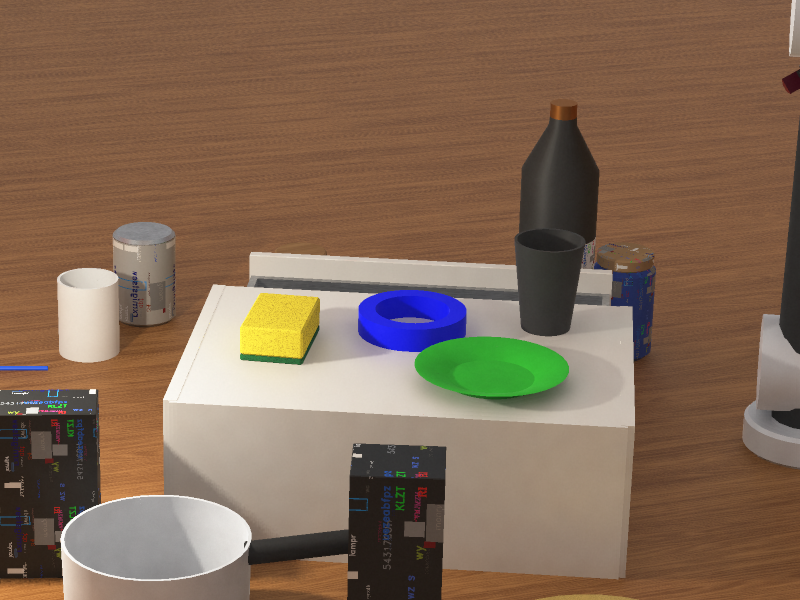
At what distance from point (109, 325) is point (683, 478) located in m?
0.694

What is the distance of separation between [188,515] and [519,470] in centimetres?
31.3

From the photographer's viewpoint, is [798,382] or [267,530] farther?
[798,382]

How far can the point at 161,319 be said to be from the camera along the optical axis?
286.7 centimetres

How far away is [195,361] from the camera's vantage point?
93.08 inches

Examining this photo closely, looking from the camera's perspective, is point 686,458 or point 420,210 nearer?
point 686,458

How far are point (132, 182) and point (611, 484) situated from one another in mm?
1293

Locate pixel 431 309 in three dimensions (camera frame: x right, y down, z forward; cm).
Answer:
(3.2, 1.0, 247.8)

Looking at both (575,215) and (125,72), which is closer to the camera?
(575,215)

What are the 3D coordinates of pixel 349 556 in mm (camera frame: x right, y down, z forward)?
(-43, 216, 2030)

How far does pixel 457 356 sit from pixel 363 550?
386 millimetres

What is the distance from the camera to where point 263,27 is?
13.697ft

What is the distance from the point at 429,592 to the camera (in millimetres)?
2040

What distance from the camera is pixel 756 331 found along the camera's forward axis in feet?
9.526

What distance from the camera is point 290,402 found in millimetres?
2277

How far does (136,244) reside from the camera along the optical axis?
2825 mm

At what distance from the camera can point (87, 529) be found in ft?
7.212
